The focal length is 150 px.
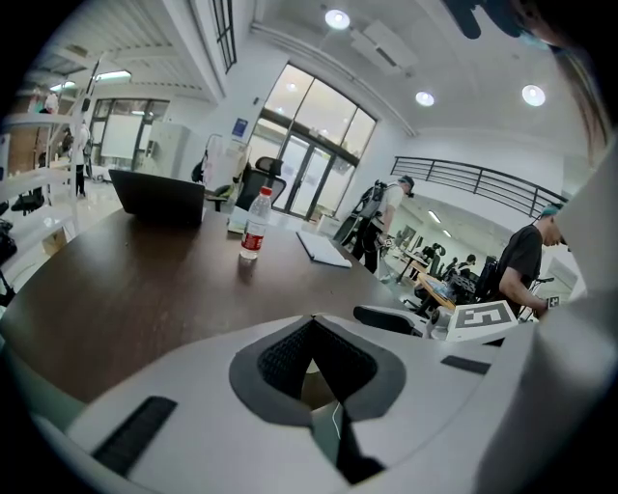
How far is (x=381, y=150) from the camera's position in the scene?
4.168 m

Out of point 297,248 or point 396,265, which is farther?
point 396,265

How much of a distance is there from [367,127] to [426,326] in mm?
5797

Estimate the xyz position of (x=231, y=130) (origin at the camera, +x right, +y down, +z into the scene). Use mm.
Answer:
(-1880, -2696, 2675)

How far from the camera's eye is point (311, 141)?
372.8 cm

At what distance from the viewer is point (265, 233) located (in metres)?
0.670

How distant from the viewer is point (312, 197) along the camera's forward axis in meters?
4.513

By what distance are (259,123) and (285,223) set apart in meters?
2.794

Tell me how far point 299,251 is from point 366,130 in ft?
17.781

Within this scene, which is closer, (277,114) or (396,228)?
(277,114)

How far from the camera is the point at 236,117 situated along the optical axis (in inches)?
100.94

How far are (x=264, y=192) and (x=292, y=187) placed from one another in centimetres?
412.9

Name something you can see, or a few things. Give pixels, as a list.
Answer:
- laptop (154, 196)

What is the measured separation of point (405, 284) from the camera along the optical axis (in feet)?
10.629

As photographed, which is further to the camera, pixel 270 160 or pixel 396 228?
pixel 396 228

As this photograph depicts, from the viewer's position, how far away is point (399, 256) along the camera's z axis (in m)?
4.334

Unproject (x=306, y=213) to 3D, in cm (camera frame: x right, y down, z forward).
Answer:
(-14.3, -100.8, 468.1)

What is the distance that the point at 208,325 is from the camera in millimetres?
210
